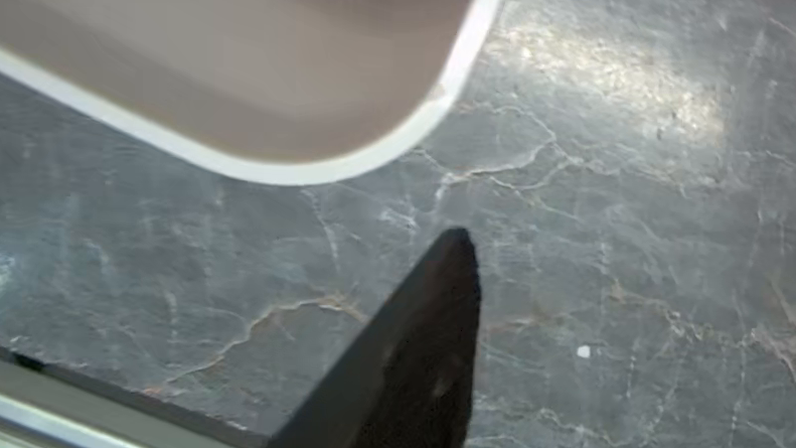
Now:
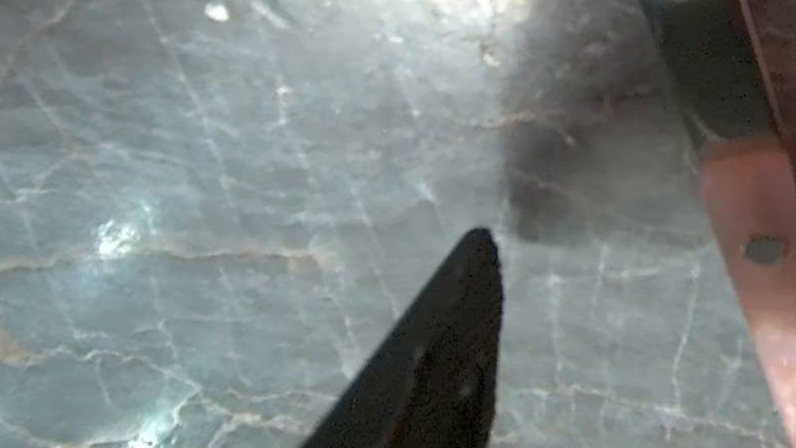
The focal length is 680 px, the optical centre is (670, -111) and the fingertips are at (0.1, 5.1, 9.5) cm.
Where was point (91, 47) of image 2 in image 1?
out of view
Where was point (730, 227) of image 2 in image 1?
out of view
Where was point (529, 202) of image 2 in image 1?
[772, 36]
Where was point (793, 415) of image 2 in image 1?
out of view
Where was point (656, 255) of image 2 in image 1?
out of view
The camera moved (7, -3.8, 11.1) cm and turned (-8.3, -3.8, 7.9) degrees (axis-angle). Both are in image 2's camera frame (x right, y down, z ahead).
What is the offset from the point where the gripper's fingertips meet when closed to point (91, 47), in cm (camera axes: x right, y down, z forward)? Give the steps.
In image 1: out of view, so can't triangulate
Depth by eye ≈ 9.8 cm
Right of the camera ≈ -8.4 cm
Down from the camera ≈ 2.1 cm
From the fingertips = (right, down, depth) − fingertips = (-8.4, 2.1, 9.8) − (0.1, 5.1, 9.5) = (-8.5, -3.0, 0.3) cm
Between the fingers? no
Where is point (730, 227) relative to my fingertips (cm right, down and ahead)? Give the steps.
In image 1: out of view, so can't triangulate
Depth by eye ≈ 8.6 cm
Right of the camera ≈ 0.7 cm
Down from the camera ≈ 4.0 cm
From the fingertips = (right, down, depth) − fingertips = (0.7, 4.0, 8.6) − (0.1, 5.1, 9.5) = (0.6, -1.1, -0.9) cm
Between the fingers? maybe
